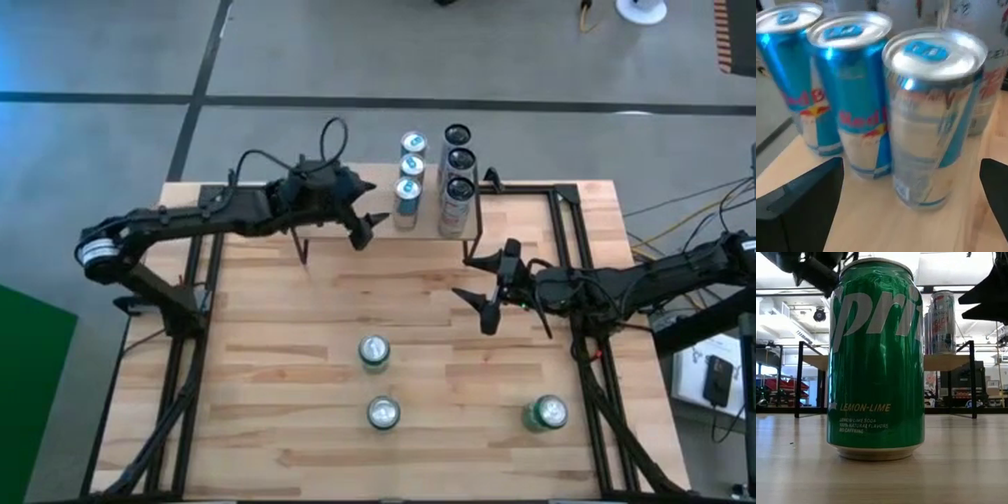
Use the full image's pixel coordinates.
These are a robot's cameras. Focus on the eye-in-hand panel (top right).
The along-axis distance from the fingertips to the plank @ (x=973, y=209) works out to 18.0 cm.
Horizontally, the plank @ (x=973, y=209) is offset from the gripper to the right.
